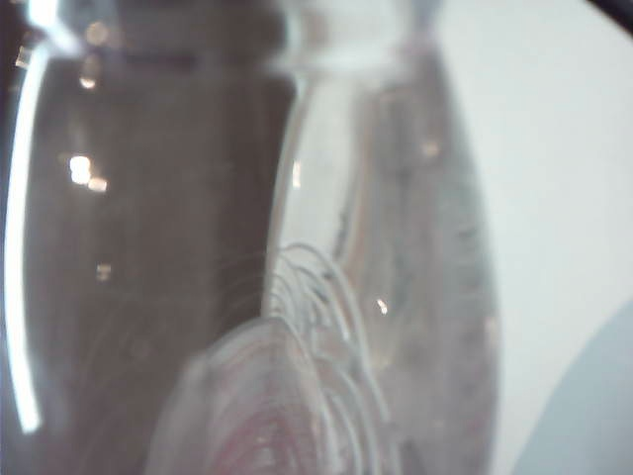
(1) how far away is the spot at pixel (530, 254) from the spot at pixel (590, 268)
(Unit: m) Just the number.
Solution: 0.030
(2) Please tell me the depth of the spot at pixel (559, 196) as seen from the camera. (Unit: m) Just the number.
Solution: 0.175
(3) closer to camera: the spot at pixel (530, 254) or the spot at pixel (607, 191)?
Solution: spot at pixel (607, 191)
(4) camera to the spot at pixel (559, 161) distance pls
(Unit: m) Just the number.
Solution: 0.174
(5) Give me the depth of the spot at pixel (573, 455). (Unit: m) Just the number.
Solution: 0.174
